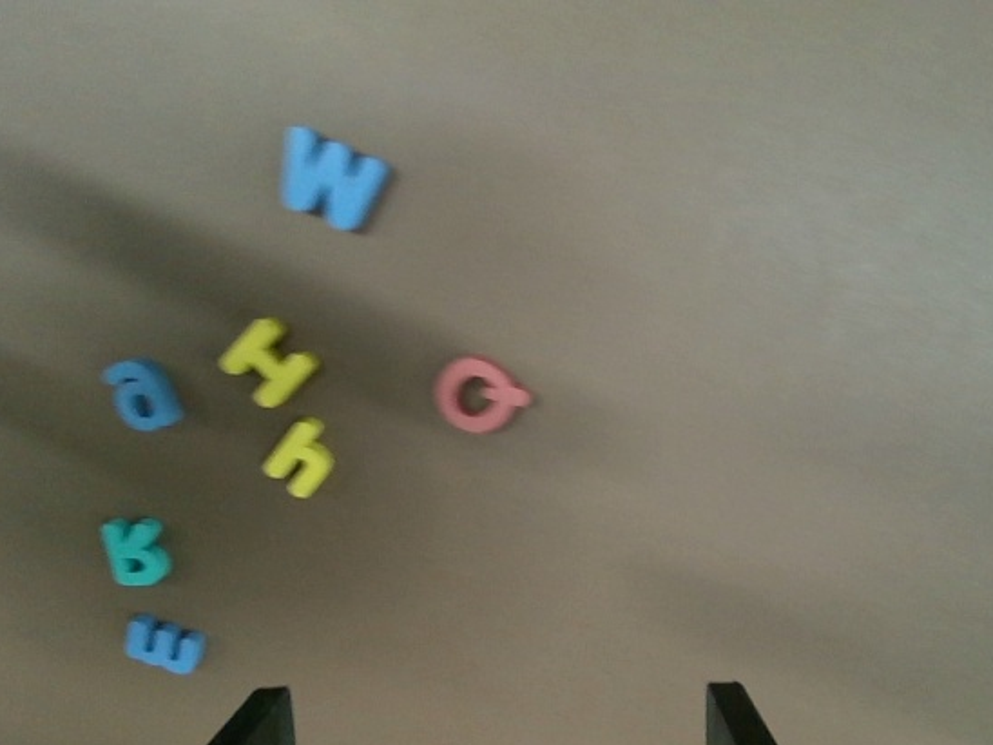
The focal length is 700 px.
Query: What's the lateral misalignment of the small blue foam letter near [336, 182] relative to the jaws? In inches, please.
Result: For the small blue foam letter near [336, 182]: 2.8 inches to the left.
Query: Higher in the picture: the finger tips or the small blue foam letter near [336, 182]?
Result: The small blue foam letter near [336, 182] is higher in the picture.
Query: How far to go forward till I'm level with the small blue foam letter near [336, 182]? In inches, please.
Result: Something like 5.2 inches.
